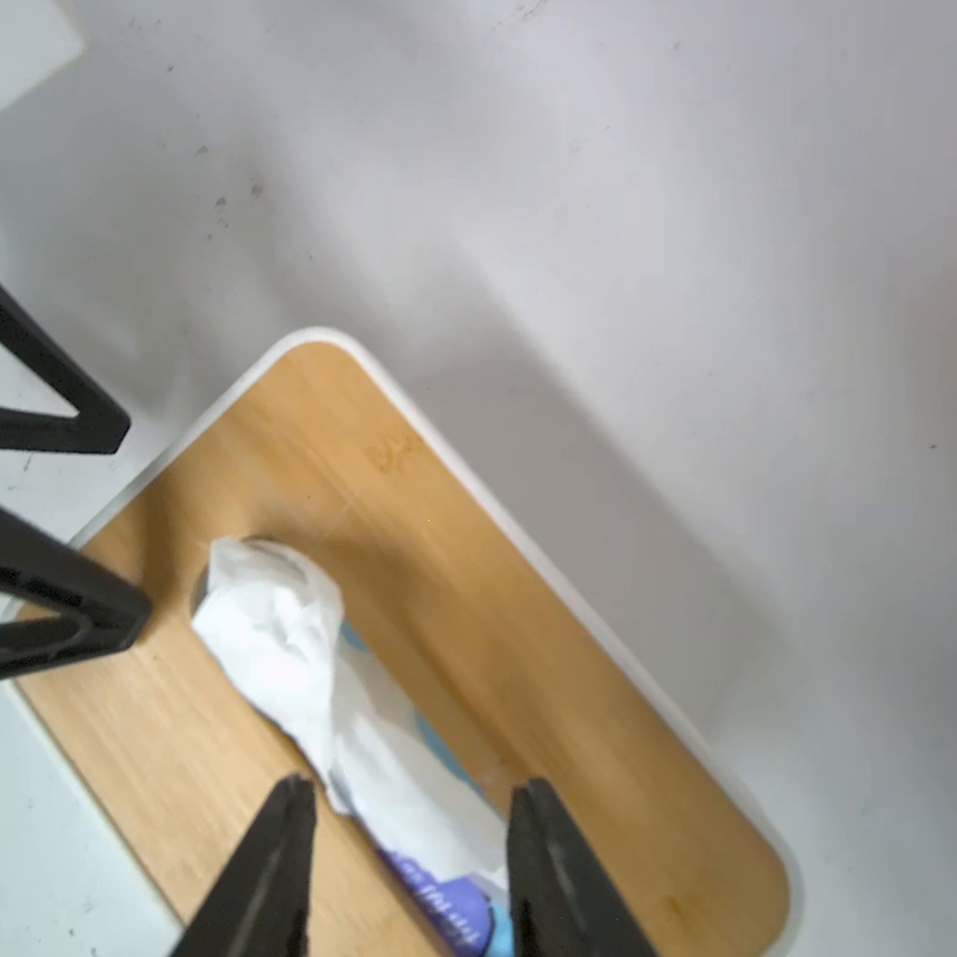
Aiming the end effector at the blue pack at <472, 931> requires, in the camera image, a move down.
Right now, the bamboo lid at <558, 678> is 6 centimetres from the gripper tips.
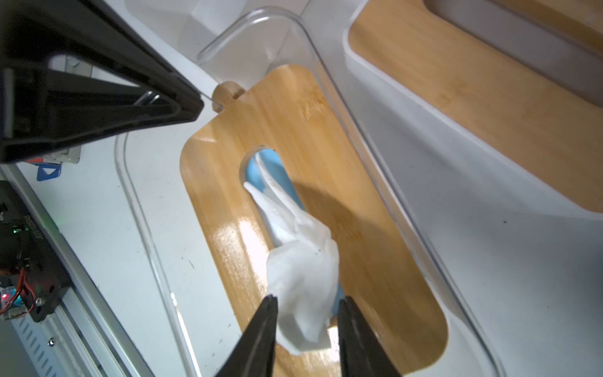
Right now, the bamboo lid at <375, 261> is 4 centimetres from the gripper tips.
